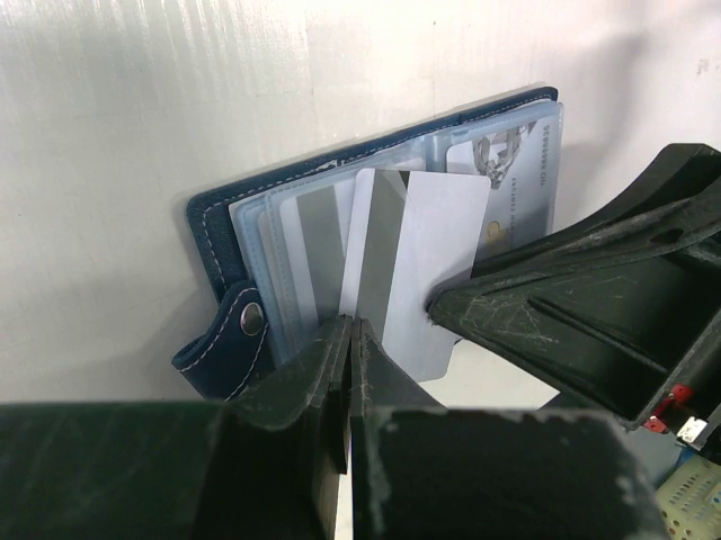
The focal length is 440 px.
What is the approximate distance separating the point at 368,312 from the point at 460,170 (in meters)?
0.062

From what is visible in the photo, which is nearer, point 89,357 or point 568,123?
point 89,357

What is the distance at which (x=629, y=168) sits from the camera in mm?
252

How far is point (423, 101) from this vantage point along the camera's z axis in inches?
6.07

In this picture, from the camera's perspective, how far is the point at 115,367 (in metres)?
0.125

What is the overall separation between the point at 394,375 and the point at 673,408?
0.119 meters

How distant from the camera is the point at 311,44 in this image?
126 mm

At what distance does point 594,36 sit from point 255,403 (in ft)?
0.696

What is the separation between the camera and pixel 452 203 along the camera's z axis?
0.159m

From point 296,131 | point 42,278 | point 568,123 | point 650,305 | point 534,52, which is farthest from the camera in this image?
point 568,123

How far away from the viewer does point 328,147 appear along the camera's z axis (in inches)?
5.49

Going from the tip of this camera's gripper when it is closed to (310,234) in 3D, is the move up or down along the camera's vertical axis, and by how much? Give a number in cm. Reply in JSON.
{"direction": "up", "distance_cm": 2.7}

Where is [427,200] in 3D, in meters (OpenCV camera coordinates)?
(0.024, -0.024, 0.155)

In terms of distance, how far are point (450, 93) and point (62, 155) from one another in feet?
0.398

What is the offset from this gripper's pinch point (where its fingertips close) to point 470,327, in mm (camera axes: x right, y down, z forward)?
(46, 6, 15)

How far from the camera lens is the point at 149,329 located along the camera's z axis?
12.6 centimetres

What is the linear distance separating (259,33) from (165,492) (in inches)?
4.57

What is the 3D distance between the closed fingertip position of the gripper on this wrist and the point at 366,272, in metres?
0.018

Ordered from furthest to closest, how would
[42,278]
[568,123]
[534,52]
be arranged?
[568,123] > [534,52] > [42,278]

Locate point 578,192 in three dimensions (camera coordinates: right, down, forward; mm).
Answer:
(115, -39, 230)

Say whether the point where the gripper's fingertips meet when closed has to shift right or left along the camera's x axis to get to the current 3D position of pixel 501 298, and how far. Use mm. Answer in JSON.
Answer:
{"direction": "right", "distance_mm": 57}

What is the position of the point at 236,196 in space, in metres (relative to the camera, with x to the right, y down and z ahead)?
(-0.034, -0.020, 0.126)

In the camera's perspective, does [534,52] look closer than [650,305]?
No

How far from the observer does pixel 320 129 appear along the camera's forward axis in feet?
0.446

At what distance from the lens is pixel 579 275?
0.510ft

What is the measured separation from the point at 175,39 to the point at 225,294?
66mm

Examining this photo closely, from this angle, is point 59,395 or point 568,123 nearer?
point 59,395
